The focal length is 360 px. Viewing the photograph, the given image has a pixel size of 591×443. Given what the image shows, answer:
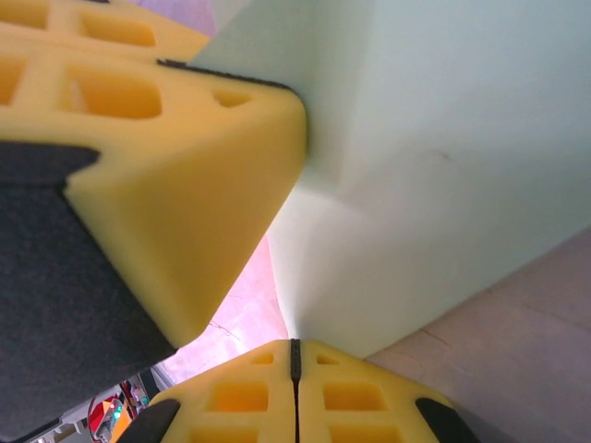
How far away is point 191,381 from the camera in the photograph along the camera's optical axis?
6.9 centimetres

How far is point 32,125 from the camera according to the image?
0.03 m

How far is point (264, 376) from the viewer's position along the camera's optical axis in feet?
0.23

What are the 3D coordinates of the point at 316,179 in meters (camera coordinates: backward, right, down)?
(-0.068, 0.005, -0.008)

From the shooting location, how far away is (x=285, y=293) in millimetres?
92

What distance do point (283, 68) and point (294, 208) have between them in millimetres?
30

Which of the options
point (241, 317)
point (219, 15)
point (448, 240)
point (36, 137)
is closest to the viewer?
point (36, 137)

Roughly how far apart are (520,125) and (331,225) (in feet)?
0.12

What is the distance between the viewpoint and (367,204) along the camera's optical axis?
6.1 centimetres

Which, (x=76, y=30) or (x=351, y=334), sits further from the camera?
(x=351, y=334)

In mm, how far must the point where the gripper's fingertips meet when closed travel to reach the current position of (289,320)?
10

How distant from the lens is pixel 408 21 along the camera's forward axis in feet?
0.15

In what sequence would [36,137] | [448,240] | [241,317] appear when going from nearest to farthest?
[36,137] < [448,240] < [241,317]

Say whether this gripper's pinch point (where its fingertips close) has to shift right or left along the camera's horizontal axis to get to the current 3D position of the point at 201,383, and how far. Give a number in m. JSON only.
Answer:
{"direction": "left", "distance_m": 0.018}

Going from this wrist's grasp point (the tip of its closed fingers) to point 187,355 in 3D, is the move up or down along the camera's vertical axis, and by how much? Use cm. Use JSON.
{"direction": "down", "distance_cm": 3.5}

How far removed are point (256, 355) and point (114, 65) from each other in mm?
62

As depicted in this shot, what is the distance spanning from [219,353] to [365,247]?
10.7cm

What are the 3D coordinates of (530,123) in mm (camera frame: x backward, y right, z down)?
(-40, 27, -11)

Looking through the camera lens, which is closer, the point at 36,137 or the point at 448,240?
the point at 36,137

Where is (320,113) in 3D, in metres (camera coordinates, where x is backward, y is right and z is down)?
(-0.061, 0.005, -0.019)

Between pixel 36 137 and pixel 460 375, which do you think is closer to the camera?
pixel 36 137

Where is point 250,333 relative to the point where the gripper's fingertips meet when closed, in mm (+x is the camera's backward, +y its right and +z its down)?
(-26, -15, 1)

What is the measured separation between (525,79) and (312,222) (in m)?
0.04

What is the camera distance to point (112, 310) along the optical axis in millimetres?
41

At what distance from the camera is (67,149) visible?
31mm

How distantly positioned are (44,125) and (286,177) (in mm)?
36

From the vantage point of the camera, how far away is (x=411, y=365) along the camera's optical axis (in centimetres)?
6.8
